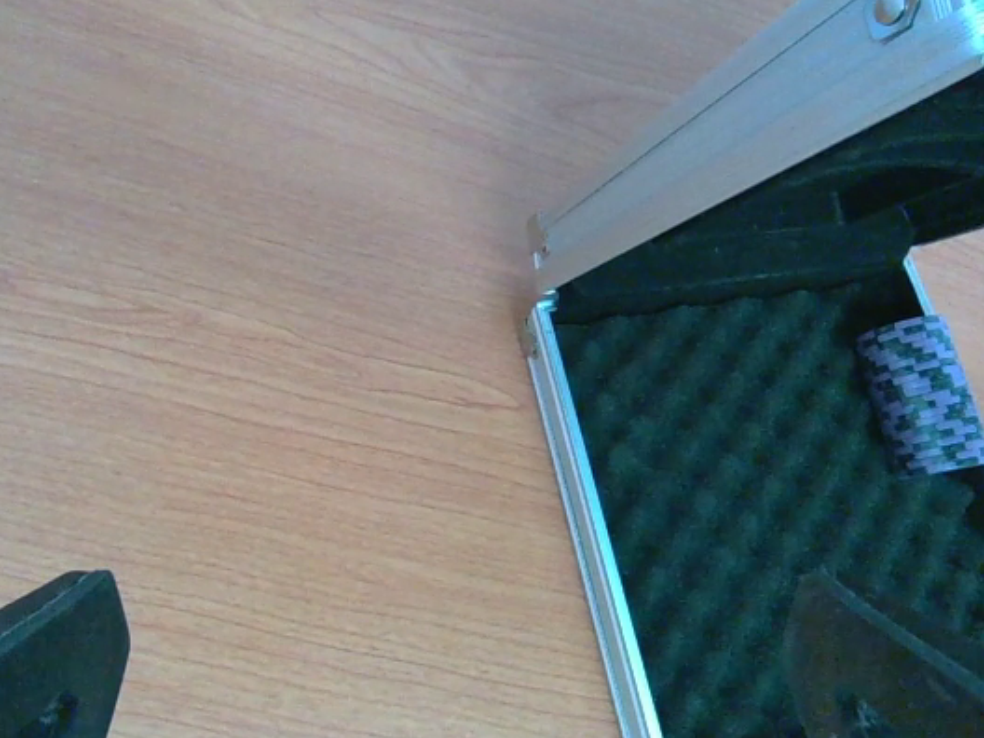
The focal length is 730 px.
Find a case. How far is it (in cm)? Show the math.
Position in the image: (759, 410)
Edge pixels: (526, 350), (955, 350)
Size in the image = 955 − 526 = 429 px
Physical size ≈ 19.5 cm
Distance from the camera = focal length × physical size / size in the image = 730 × 19.5 / 429 = 33.2 cm
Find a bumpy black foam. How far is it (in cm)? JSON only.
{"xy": [738, 451], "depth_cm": 32.6}
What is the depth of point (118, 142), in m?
0.33
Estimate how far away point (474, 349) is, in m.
0.33
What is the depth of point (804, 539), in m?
0.32
